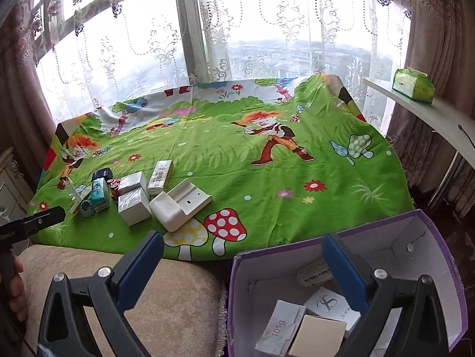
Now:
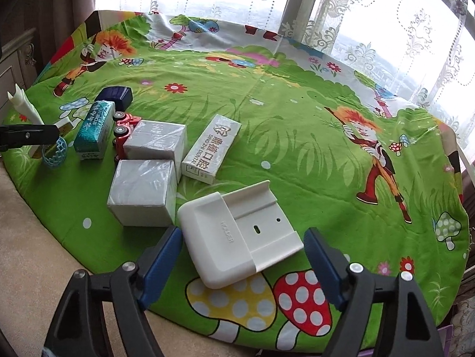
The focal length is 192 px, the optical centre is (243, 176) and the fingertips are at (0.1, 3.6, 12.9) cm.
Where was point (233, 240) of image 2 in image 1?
[172, 205]
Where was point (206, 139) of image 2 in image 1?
[155, 174]
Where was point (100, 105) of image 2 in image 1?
[97, 181]
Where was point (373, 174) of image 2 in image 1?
[269, 146]
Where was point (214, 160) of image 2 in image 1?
[161, 181]
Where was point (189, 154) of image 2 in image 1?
[149, 184]
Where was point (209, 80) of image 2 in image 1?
[152, 144]
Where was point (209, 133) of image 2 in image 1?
[156, 171]
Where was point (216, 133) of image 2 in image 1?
[159, 170]
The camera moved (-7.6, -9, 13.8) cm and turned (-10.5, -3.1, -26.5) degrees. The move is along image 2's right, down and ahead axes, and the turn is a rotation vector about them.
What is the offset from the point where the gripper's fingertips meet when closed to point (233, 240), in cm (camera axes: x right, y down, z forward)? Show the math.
Same point in image 1: (172, 205)
Lens distortion: small
Corrected for the turn = (172, 205) rotated by (10.5, 3.1, 26.5) degrees = (186, 139)
Parallax in y = 139 - 240 = -101 px
Pixels from centre = 139 - 176 = -37 px
Depth = (focal length · move down - pixels from centre · move ahead) / parallax = (192 · (-9) - (-37) · 13.8) / (-101) = (-1728 - (-510.6)) / (-101) = -1217.4 / (-101) = 12.1 cm
Right of the camera ≈ -0.7 cm
Down from the camera ≈ 4.3 cm
Offset = (right, down, depth) - fingertips = (-0.7, 4.3, 12.1) - (0.1, 3.6, 12.9) = (-0.8, 0.7, -0.8) cm
Between the fingers? yes
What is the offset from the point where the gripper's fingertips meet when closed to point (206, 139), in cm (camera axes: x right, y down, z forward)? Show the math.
Same point in image 1: (155, 174)
Lens distortion: too large to triangulate
Depth by eye ≈ 17.6 cm
Right of the camera ≈ -3.5 cm
Down from the camera ≈ -3.5 cm
Offset = (right, down, depth) - fingertips = (-3.5, -3.5, 17.6) - (0.1, 3.6, 12.9) = (-3.6, -7.1, 4.7) cm
Between the fingers? no
